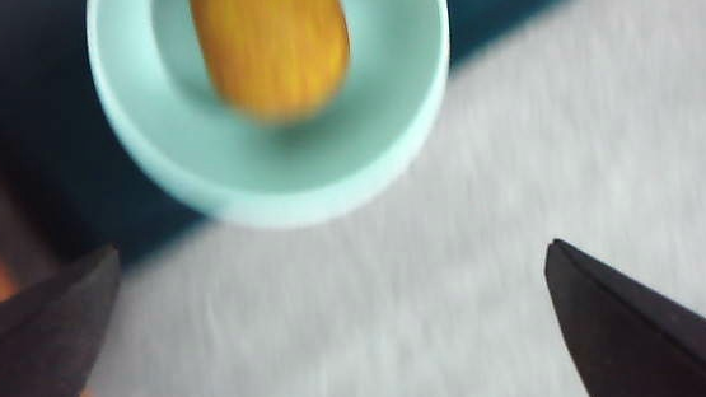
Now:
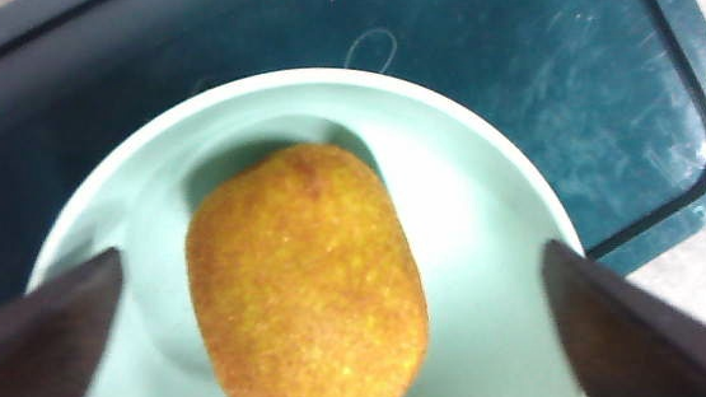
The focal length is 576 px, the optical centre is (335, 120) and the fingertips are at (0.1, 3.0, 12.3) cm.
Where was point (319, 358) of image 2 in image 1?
[276, 52]
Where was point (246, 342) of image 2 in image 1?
[228, 43]
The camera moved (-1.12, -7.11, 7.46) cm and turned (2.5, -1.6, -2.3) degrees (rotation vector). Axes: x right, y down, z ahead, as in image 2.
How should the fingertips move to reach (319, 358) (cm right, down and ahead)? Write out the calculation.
Same point in image 1: (276, 52)
Lens distortion: small
Corrected for the turn = (276, 52) rotated by (-2.5, 1.6, 2.3) degrees = (295, 76)
Parallax in y = 76 − 358 = -282 px
Pixels from centre = 76 − 120 = -44 px
Depth = (focal length × move down − pixels from centre × move ahead) / parallax = (576 × (-7.11) − (-44) × 7.46) / (-282) = (-4095.36 − (-328.24)) / (-282) = -3767.12 / (-282) = 13.4 cm
Right of the camera = (x − centre x) × depth / focal length = (319 − 335) × 13.4 / 576 = -0.4 cm
Down from the camera = (y − centre y) × depth / focal length = (358 − 120) × 13.4 / 576 = 5.5 cm
From the fingertips = (right, down, depth) − fingertips = (-0.4, 5.5, 13.4) − (0.1, 3.0, 12.3) = (-0.5, 2.5, 1.1) cm
Would closing now pinch that exact spot? no
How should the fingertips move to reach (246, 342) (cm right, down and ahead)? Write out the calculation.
Same point in image 1: (228, 43)
Lens distortion: small
Corrected for the turn = (228, 43) rotated by (-2.5, 1.6, 2.3) degrees = (248, 65)
Parallax in y = 65 − 342 = -277 px
Pixels from centre = 65 − 120 = -55 px
Depth = (focal length × move down − pixels from centre × move ahead) / parallax = (576 × (-7.11) − (-55) × 7.46) / (-277) = (-4095.36 − (-410.3)) / (-277) = -3685.06 / (-277) = 13.3 cm
Right of the camera = (x − centre x) × depth / focal length = (246 − 335) × 13.3 / 576 = -2.1 cm
Down from the camera = (y − centre y) × depth / focal length = (342 − 120) × 13.3 / 576 = 5.1 cm
From the fingertips = (right, down, depth) − fingertips = (-2.1, 5.1, 13.3) − (0.1, 3.0, 12.3) = (-2.2, 2.1, 1.0) cm
Would closing now pinch that exact spot? no
